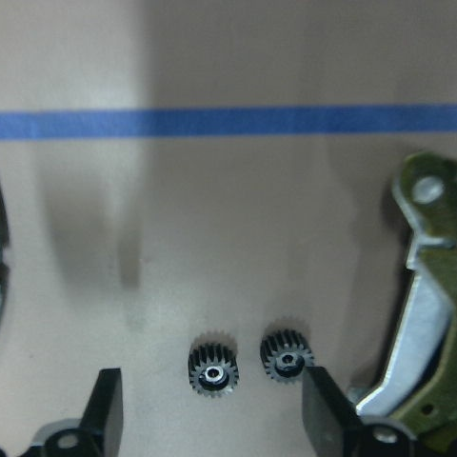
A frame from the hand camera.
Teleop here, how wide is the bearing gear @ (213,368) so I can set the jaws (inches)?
About 0.9 in.
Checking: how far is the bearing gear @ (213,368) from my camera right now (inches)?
I'd say 7.8 in.
